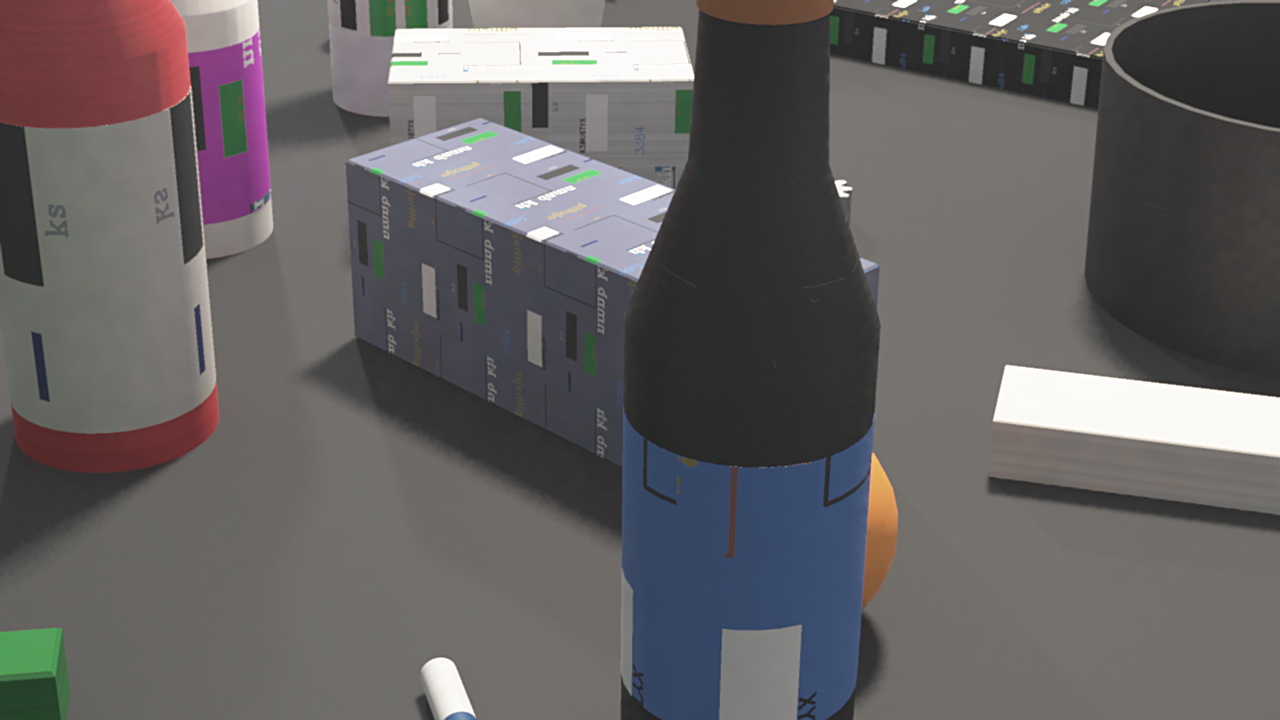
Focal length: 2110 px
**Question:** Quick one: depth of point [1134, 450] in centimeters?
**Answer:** 69.1

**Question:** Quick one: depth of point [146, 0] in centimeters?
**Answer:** 65.8

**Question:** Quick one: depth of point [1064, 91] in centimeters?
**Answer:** 104.9

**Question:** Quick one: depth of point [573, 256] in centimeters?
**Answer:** 69.4

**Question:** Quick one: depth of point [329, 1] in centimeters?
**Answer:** 101.3

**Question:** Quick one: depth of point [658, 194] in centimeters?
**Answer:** 74.1

